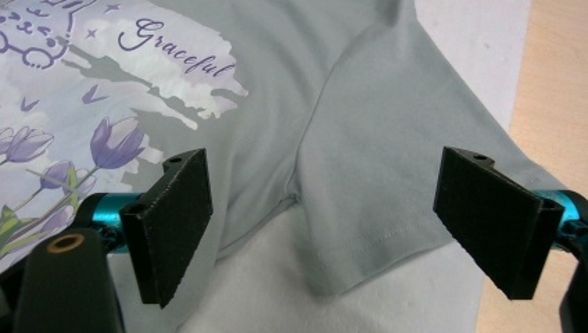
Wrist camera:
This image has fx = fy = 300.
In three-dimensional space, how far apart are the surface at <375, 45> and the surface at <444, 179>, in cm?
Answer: Roughly 13.2 cm
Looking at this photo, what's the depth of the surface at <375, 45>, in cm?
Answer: Roughly 20.0 cm
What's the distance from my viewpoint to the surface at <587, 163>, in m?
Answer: Roughly 0.191 m
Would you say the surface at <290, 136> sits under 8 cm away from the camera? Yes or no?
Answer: No
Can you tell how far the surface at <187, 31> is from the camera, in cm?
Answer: Roughly 21.0 cm
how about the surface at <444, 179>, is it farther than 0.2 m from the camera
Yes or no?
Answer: No
